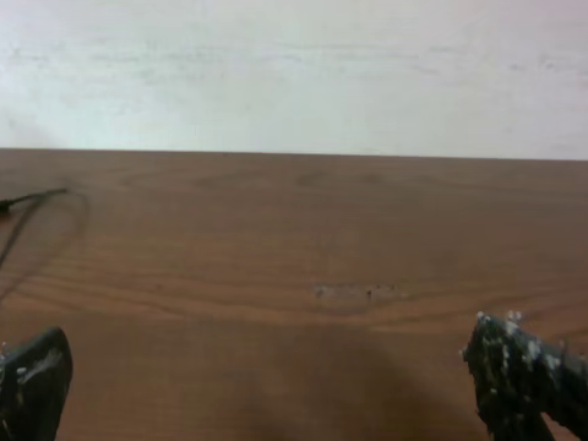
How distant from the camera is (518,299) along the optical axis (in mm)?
353

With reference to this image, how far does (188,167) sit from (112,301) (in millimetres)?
270

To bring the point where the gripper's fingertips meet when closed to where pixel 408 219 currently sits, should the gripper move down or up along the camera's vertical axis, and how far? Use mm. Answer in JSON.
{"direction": "up", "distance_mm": 35}

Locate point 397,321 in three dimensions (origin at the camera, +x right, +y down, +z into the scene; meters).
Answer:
(0.082, 0.081, 0.326)

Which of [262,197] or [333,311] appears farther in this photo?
[262,197]

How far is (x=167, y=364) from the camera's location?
0.28 meters

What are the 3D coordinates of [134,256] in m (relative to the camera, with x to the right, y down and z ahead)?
(-0.160, 0.036, 0.383)

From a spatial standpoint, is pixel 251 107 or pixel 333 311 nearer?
pixel 333 311

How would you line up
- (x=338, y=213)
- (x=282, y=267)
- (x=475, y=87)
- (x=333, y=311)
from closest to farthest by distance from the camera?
(x=333, y=311) < (x=282, y=267) < (x=338, y=213) < (x=475, y=87)

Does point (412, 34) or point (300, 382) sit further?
point (412, 34)

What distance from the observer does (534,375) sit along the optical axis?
7.7cm

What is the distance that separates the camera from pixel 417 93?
0.56 meters

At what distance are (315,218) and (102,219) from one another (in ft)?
0.80

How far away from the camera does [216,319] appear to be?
1.049 ft

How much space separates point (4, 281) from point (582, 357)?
0.48 meters

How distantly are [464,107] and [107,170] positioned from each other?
50.5cm

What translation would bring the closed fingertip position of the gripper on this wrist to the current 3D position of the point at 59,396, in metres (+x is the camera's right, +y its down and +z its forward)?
(-0.045, 0.006, -0.009)

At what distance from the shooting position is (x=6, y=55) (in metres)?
0.53

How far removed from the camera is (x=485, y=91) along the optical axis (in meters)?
0.55

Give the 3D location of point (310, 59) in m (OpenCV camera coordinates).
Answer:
(0.021, -0.216, 0.534)

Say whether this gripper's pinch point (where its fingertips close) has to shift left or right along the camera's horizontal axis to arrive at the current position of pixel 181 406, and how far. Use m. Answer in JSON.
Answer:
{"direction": "left", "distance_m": 0.065}

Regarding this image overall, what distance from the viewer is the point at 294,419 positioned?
25.3cm

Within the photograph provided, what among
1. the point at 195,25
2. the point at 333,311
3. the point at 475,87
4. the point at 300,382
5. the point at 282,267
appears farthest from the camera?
the point at 475,87

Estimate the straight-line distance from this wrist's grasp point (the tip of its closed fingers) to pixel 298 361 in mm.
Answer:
207

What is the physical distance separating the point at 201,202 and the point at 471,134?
0.39m

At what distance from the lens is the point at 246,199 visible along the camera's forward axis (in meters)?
0.48

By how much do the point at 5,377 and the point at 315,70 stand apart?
534 mm
